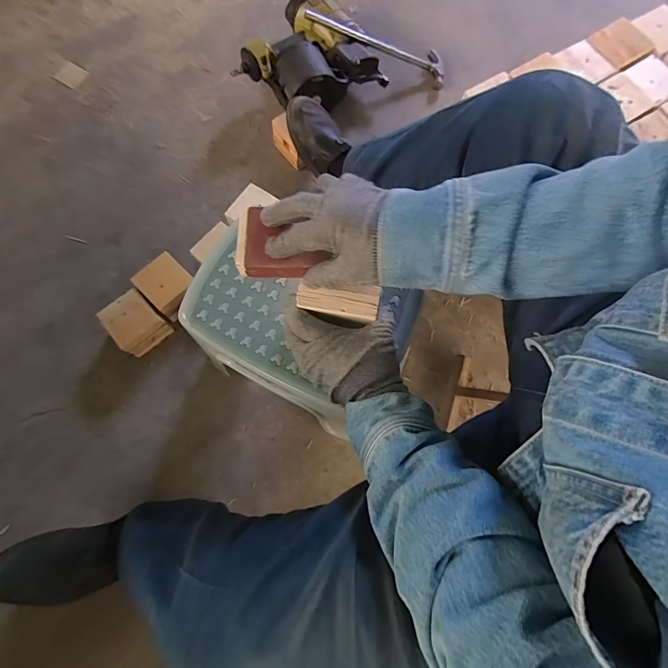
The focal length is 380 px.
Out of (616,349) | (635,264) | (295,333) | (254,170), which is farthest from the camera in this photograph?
(254,170)

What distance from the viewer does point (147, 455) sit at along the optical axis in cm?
76.9

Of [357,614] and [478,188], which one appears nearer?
[357,614]

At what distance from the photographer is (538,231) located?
312 millimetres

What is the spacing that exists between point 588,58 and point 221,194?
2.597 ft

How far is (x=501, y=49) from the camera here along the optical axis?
3.496 ft

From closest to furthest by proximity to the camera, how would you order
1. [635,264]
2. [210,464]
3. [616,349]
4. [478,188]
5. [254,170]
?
[616,349] < [635,264] < [478,188] < [210,464] < [254,170]

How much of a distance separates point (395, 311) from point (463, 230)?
0.216 metres

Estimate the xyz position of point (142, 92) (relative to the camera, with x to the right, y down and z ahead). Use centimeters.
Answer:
(-49.6, -62.6, 99.3)

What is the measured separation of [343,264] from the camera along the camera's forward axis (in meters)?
0.368

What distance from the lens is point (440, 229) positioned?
32.9 centimetres

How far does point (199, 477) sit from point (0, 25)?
4.410ft

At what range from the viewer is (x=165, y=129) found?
96.3 centimetres

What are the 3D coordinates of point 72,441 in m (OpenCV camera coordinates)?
(-0.534, 0.219, 0.785)

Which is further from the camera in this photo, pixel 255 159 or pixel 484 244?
pixel 255 159

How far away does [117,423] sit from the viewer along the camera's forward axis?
0.790 m

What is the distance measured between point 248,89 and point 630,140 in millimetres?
874

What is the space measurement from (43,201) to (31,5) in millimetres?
648

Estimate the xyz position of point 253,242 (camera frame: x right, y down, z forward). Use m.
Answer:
(-0.087, -0.098, 0.414)

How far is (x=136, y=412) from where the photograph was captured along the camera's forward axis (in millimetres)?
794

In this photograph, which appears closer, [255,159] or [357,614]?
[357,614]

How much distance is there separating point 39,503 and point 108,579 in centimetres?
27.3

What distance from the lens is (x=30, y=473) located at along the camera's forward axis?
0.774m
